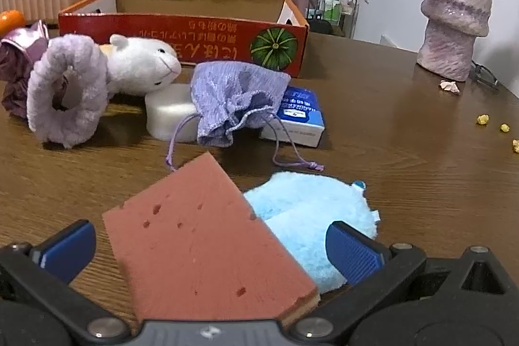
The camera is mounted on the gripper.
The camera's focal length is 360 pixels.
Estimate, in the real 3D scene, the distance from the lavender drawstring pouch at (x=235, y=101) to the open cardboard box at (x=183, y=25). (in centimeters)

19.7 cm.

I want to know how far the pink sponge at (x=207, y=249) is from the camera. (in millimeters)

148 mm.

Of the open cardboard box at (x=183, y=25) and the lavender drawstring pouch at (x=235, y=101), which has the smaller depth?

The lavender drawstring pouch.

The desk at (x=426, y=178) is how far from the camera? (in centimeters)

27.3 cm.

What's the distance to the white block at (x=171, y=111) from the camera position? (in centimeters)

28.6 cm.

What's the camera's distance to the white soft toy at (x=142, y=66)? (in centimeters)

27.3 cm.

